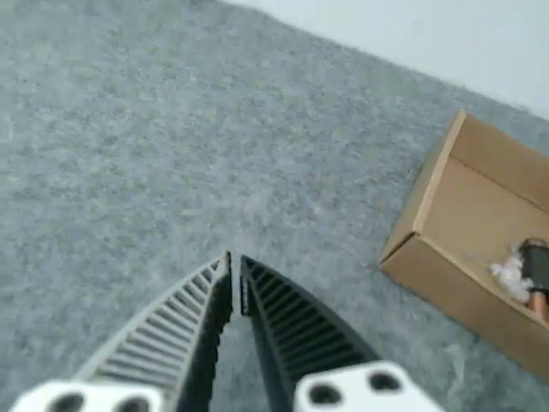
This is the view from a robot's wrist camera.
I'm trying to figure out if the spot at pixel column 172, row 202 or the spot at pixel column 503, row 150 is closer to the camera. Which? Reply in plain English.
The spot at pixel column 172, row 202 sits closer.
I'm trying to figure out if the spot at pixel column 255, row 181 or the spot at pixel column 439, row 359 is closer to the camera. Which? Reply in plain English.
The spot at pixel column 439, row 359 sits closer.
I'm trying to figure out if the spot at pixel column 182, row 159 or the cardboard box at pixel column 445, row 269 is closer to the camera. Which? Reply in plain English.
The cardboard box at pixel column 445, row 269 sits closer.
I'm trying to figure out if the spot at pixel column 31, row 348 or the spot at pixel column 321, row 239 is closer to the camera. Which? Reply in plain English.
The spot at pixel column 31, row 348 sits closer.
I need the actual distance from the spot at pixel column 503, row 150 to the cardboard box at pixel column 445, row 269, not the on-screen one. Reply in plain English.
About 175 millimetres, straight-line.
